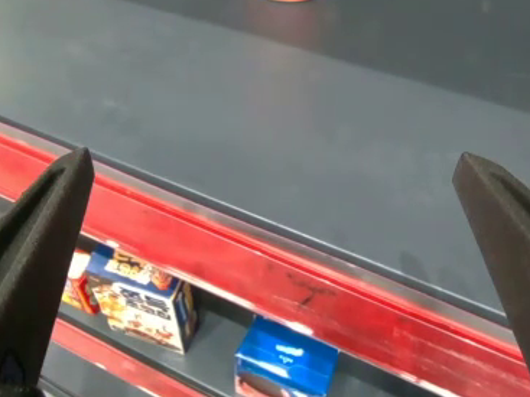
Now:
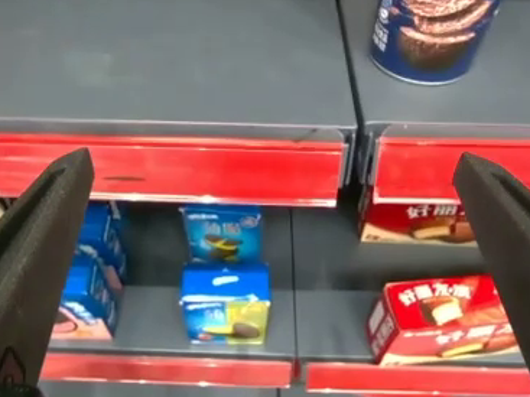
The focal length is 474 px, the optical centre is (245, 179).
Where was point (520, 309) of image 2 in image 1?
on the gripper
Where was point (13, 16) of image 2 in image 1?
[423, 119]
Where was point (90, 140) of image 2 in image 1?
hidden
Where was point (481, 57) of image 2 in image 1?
out of view
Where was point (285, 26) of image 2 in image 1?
out of view
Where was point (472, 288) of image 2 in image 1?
out of view
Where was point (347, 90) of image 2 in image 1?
out of view
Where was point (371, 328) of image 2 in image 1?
out of view
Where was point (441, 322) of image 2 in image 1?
out of view
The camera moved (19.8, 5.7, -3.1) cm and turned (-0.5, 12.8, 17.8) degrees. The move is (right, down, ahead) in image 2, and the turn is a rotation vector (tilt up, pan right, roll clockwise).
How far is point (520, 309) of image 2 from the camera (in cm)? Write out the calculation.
Match in image 1: it moves with the camera, so can't triangulate
Estimated depth ≈ 9.6 cm
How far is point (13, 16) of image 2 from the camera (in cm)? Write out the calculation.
Match in image 1: (423, 119)
Lens distortion: small
With the camera's turn undone = (423, 119) rotated by (0.5, -12.8, -17.8) degrees = (286, 85)
Disparity in x = 286 − 13 = 273 px
Pixels from centre = 286 − 245 = 41 px
Depth = (focal length × move right − pixels from centre × move ahead) / disparity = (474 × 19.8 − 41 × (-3.1)) / 273 = (9385.2 − (-127.1)) / 273 = 9512.3 / 273 = 34.8 cm
